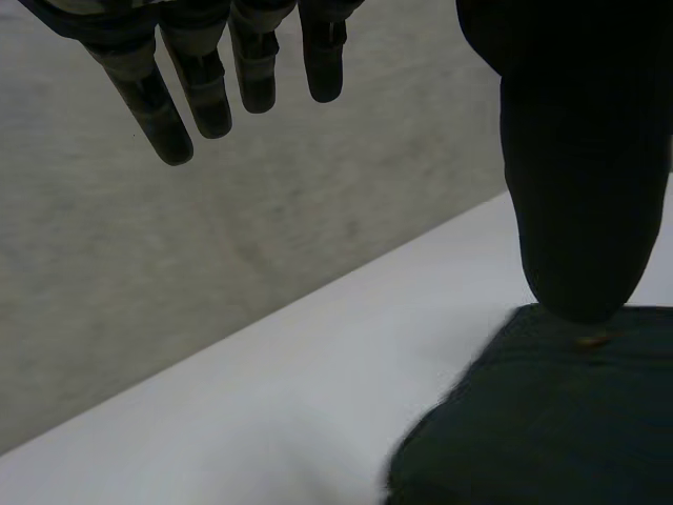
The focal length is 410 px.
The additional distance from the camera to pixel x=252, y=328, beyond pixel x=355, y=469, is 33.7 cm.
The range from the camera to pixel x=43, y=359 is 53.4 cm.
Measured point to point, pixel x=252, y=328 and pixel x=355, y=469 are 36.8 cm apart.
